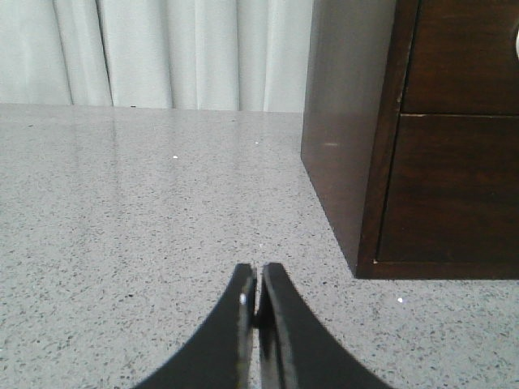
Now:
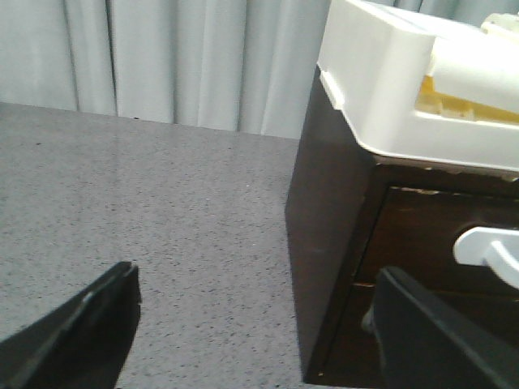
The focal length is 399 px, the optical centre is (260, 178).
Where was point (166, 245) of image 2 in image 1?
[175, 185]
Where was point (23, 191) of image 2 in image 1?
[15, 158]
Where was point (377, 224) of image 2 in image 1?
[422, 17]
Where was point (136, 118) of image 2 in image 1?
[133, 106]
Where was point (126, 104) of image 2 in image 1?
[121, 95]
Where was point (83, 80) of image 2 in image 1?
[76, 71]
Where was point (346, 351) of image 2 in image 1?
[401, 220]
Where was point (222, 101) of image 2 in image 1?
[220, 78]
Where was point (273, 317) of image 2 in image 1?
[306, 230]
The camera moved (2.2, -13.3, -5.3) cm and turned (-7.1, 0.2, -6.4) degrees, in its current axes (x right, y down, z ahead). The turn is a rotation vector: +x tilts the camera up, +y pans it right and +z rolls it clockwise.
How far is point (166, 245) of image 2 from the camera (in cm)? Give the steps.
In image 1: (175, 185)
Lens distortion: small
Without the rotation = (175, 185) rotated by (7.1, -0.2, 6.4) degrees = (175, 126)
Disparity in y = 126 − 245 = -119 px
Pixels from centre = 126 − 178 = -52 px
Depth = (focal length × move down − pixels from centre × move ahead) ÷ disparity = (399 × (-13.3) − (-52) × (-5.3)) ÷ (-119) = (-5306.7 − 275.6) ÷ (-119) = -5582.3 ÷ (-119) = 46.9 cm
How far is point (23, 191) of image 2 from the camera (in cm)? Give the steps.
In image 1: (15, 158)
Lens distortion: small
Without the rotation = (15, 158) rotated by (7.1, -0.2, 6.4) degrees = (15, 80)
Disparity in y = 80 − 191 = -111 px
Pixels from centre = 80 − 178 = -98 px
Depth = (focal length × move down − pixels from centre × move ahead) ÷ disparity = (399 × (-13.3) − (-98) × (-5.3)) ÷ (-111) = (-5306.7 − 519.4) ÷ (-111) = -5826.1 ÷ (-111) = 52.5 cm
